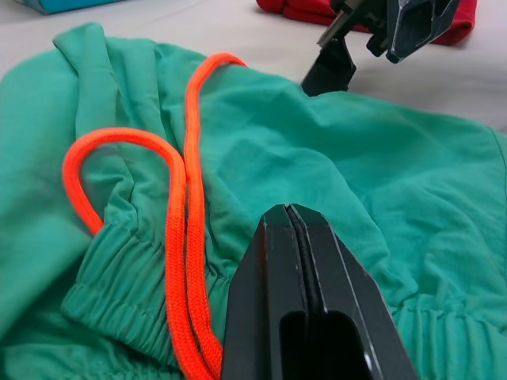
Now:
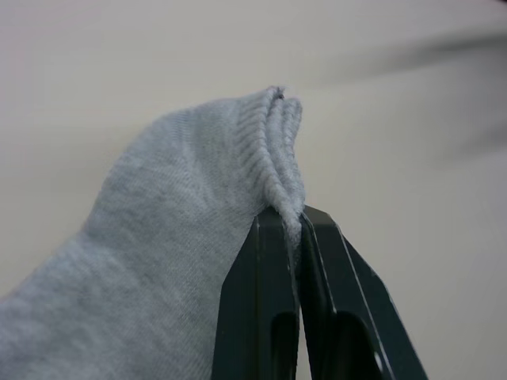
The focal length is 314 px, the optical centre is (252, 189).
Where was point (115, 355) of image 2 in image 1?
out of view
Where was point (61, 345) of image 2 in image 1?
out of view
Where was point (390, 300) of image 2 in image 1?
on the gripper
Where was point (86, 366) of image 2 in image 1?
out of view
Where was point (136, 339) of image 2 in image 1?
out of view
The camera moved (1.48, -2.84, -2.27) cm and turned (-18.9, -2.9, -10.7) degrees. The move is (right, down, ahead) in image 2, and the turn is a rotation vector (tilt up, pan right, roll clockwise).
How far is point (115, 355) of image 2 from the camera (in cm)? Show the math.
In image 1: out of view, so can't triangulate
Depth ≈ 8.4 cm
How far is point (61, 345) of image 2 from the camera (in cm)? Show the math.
In image 1: out of view, so can't triangulate
Depth ≈ 8.6 cm
